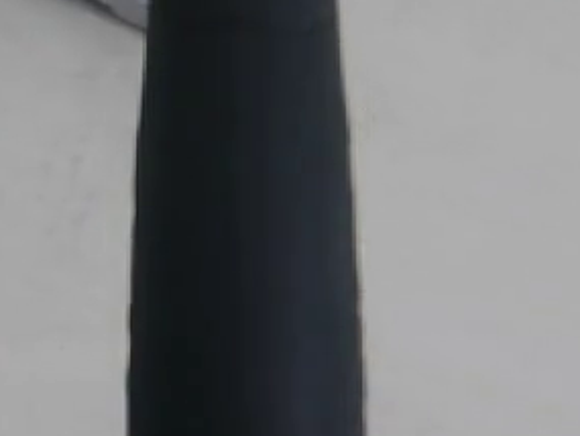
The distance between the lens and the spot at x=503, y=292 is 277 millimetres.
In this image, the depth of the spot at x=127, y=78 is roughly 285 millimetres.
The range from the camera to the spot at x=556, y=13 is 290 millimetres.
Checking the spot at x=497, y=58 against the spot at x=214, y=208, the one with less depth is the spot at x=214, y=208.
